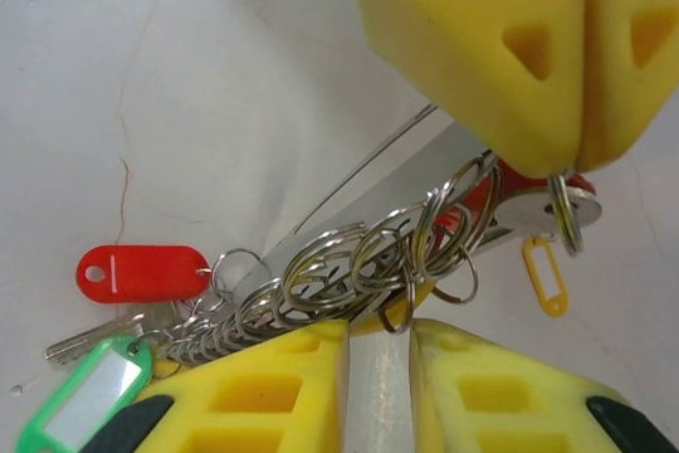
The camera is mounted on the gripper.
Would a small leftward shift of the gripper, as seen by the wrist camera, take it toward or away from the green tag @ column 112, row 375?
Answer:
toward
From the camera's view, which way should the yellow-tagged key @ column 540, row 258 not be slid if it is meant to get closer to the green tag @ column 112, row 375 sideways: left or right?
Answer:
right
After a quarter turn clockwise of the image, which of the green tag @ column 112, row 375 or the red tag @ column 115, row 273 lies closer to the left edge?
Answer:
the green tag
A rope from the camera is just long enough to reach the yellow-tagged key @ column 540, row 258. Would it reach the green tag @ column 112, row 375 too?
Answer:
yes
In a horizontally flipped copy of this photo, which side of the red tag @ column 115, row 273 would the yellow-tagged key @ column 540, row 258 be on: left or right?
Answer:
left
With depth measured from the camera, does `depth(the yellow-tagged key @ column 540, row 258) > depth(the green tag @ column 112, row 375)` hold?
Answer:
yes
